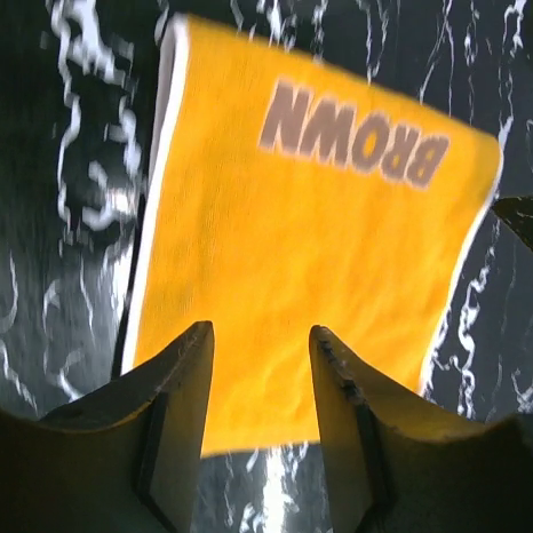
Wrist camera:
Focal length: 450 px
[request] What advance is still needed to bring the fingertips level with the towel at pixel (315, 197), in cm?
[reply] Estimated 13.6 cm.
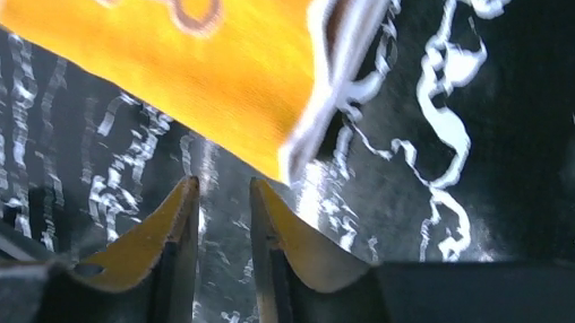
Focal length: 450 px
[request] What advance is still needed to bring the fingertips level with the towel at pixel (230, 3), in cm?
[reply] Estimated 10.3 cm.
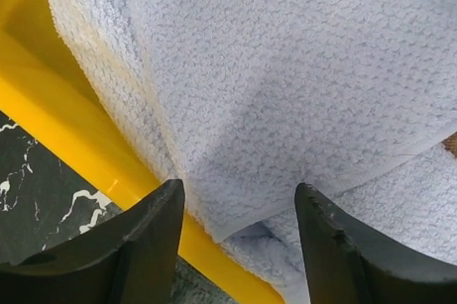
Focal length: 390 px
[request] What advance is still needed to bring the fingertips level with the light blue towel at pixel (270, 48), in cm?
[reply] Estimated 4.4 cm.
